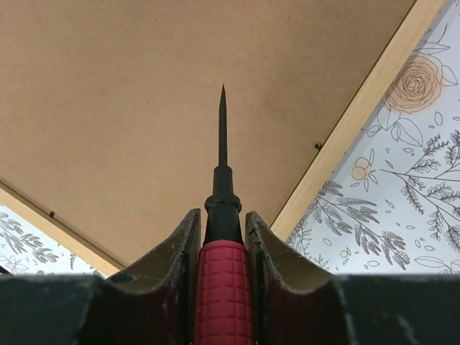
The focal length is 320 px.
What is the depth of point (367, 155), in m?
0.238
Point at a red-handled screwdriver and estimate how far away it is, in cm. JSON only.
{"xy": [224, 344], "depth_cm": 9.3}
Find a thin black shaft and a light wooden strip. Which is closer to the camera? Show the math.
Thin black shaft: pixel (223, 139), depth ≈ 16.9 cm
Light wooden strip: pixel (376, 75), depth ≈ 22.2 cm
Comparison: 16.9 < 22.2
Answer: thin black shaft
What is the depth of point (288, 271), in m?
0.081
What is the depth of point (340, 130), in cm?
23.3
